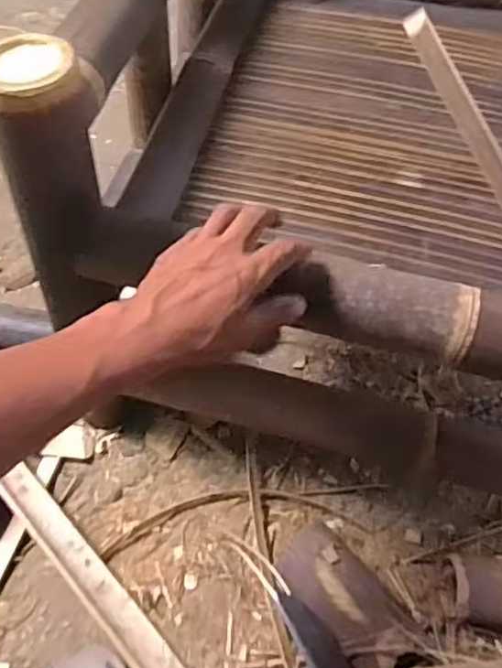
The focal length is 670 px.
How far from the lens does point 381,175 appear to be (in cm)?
64.8

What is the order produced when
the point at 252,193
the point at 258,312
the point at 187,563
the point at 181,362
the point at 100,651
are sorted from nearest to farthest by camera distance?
the point at 181,362 < the point at 258,312 < the point at 252,193 < the point at 100,651 < the point at 187,563

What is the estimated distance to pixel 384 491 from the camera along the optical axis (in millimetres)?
833

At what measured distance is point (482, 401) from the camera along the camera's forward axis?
0.895 m

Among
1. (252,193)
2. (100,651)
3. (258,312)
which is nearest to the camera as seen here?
(258,312)

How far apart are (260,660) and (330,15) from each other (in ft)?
2.374

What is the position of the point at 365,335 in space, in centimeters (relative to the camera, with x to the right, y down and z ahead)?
(9.3, -0.1, 56.3)

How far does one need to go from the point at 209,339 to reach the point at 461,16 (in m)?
0.580

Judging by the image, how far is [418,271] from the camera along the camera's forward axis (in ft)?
1.928

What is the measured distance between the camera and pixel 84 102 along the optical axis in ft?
1.643

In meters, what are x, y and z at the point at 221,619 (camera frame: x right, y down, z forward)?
(-0.034, 0.295, 0.724)

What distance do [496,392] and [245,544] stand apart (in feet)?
1.248

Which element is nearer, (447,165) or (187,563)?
(447,165)

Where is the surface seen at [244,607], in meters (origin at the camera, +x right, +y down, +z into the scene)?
(-0.010, 0.285, 0.732)

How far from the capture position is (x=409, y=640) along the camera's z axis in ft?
2.212

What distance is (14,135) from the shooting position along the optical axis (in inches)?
18.82

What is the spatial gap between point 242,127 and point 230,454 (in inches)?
15.31

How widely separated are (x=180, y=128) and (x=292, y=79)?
136mm

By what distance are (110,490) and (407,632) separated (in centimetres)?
35.3

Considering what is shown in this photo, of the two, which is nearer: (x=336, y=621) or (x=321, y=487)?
(x=336, y=621)

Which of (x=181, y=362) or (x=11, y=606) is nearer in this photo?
(x=181, y=362)

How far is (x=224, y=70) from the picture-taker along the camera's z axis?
738mm

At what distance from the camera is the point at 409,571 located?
2.517 feet
